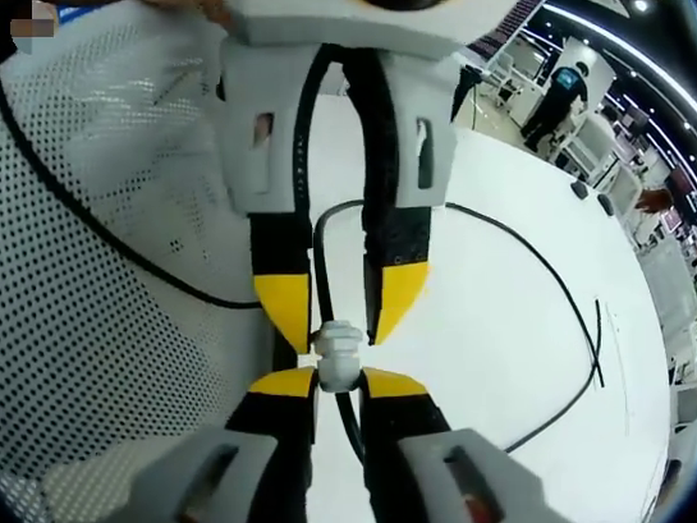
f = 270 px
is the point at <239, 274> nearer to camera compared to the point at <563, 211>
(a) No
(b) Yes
b
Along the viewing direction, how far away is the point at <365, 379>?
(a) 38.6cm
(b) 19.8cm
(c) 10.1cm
c
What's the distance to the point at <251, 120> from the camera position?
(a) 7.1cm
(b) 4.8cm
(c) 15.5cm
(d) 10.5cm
a
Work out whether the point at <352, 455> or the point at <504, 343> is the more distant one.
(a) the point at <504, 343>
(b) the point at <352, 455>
a
